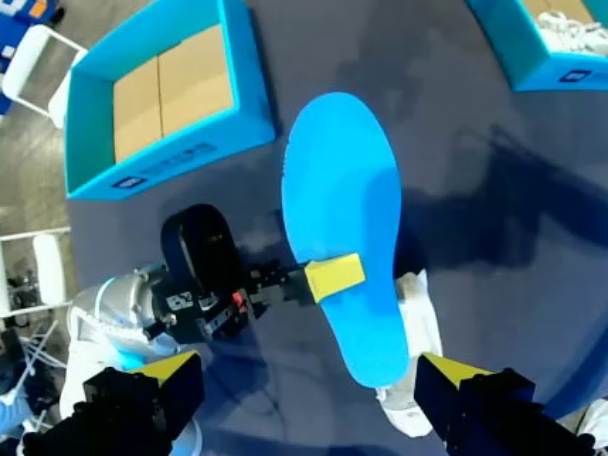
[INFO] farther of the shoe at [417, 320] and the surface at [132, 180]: surface at [132, 180]
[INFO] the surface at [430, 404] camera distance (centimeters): 9.2
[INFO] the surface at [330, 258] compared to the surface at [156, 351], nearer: surface at [330, 258]
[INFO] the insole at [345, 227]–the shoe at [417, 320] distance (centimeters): 22.6
